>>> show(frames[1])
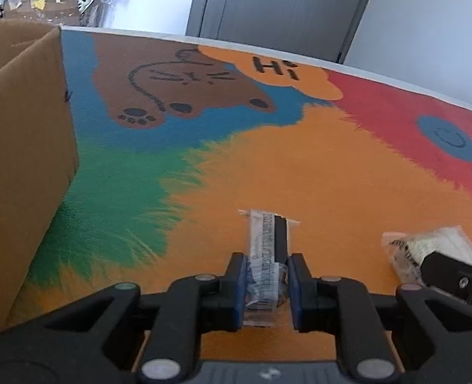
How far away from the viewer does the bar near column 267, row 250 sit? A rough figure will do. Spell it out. One hundred forty-nine millimetres.
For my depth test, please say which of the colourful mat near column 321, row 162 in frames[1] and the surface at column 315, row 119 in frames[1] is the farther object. The surface at column 315, row 119 in frames[1].
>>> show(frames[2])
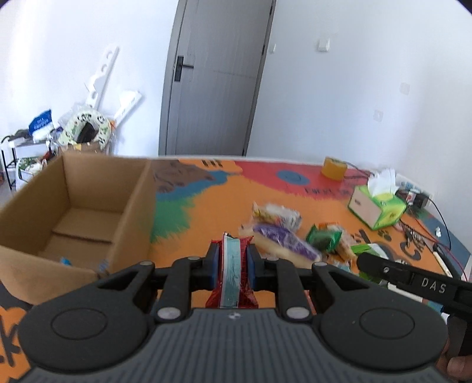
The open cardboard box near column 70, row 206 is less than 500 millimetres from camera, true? Yes.
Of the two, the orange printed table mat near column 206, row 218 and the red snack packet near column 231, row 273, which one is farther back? The orange printed table mat.
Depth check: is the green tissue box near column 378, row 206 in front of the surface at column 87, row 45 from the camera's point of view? Yes.
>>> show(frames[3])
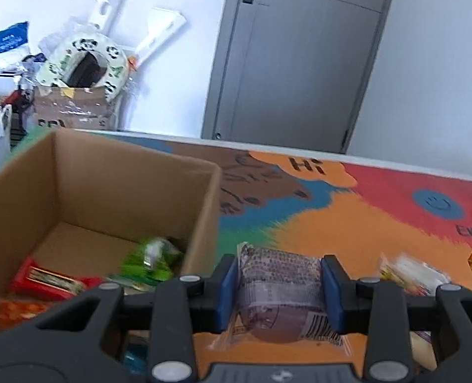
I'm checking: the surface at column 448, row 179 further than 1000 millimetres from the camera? No.
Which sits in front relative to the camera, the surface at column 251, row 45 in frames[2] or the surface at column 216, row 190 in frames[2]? The surface at column 216, row 190 in frames[2].
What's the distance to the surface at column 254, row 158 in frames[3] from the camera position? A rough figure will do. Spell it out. Five hundred forty-five millimetres.
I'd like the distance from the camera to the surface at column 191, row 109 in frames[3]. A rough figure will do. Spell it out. One thousand nine hundred forty-six millimetres.
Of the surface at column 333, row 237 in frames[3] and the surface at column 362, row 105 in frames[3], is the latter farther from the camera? Yes.
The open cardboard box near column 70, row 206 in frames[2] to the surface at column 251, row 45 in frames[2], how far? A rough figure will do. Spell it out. One thousand nine hundred eighty-one millimetres.
